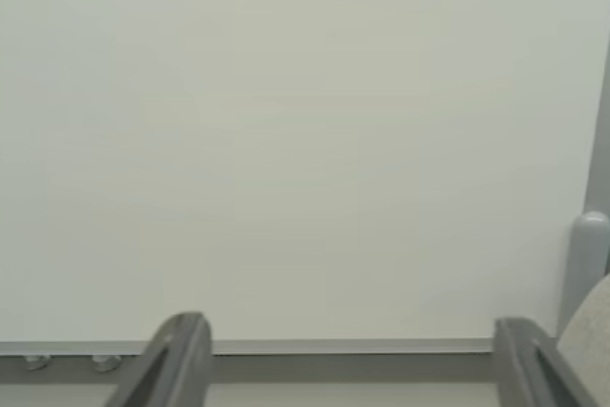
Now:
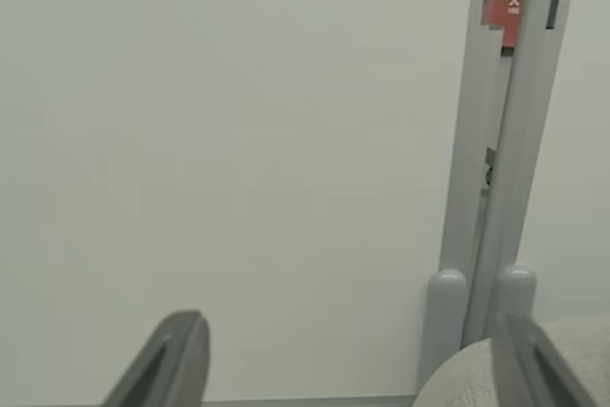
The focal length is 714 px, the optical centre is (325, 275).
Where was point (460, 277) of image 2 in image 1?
[603, 219]
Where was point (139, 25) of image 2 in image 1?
out of view
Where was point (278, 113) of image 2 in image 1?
[433, 64]
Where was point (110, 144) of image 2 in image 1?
[281, 96]
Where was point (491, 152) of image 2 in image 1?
out of view
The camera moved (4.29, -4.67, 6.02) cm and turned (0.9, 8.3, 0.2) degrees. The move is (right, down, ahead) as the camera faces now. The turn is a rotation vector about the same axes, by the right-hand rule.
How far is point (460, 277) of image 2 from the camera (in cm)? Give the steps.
In image 1: (603, 219)
Lens distortion: small
Corrected for the turn = (603, 219) rotated by (-0.9, -8.3, -0.2) degrees = (489, 232)
Parallax in y = 232 - 277 = -45 px
Pixels from centre = 232 - 275 = -43 px
Depth = (focal length × move down - pixels from centre × move ahead) / parallax = (714 × (-4.67) - (-43) × 6.02) / (-45) = (-3334.38 - (-258.86)) / (-45) = -3075.52 / (-45) = 68.3 cm
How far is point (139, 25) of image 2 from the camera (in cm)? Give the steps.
In image 1: out of view, so can't triangulate
Estimated depth ≈ 56.4 cm
